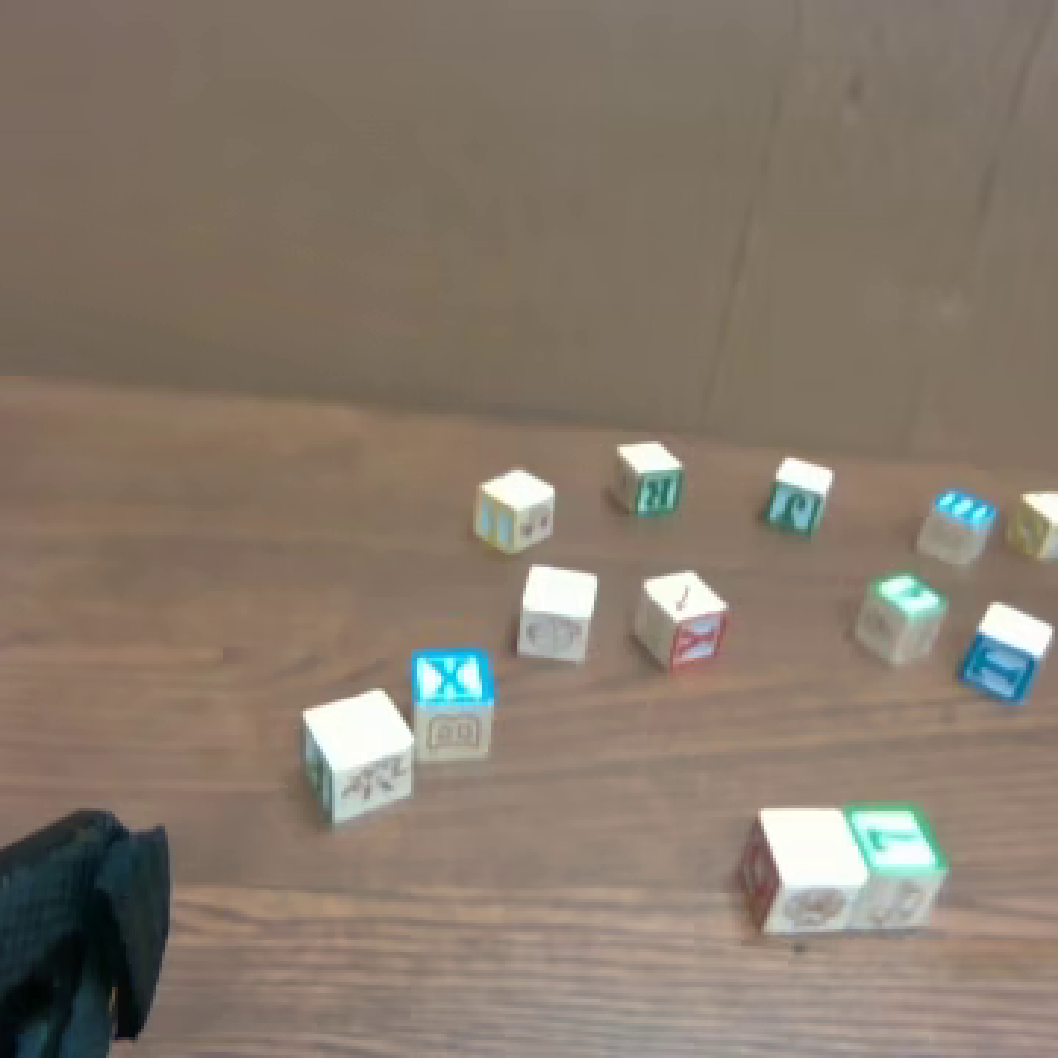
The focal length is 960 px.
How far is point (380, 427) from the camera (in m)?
0.60
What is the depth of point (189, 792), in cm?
33.9
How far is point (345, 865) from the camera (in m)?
0.32
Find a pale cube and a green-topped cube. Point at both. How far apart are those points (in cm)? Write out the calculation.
Pale cube: at (556, 598), depth ~ 42.1 cm
Green-topped cube: at (889, 827), depth ~ 33.2 cm
Gap in the image plane ~ 14.1 cm
Depth gap = 42.1 - 33.2 = 8.9 cm
Total distance = sqrt(gap in the image plane**2 + depth gap**2) = sqrt(14.1**2 + 8.9**2) = 16.7 cm
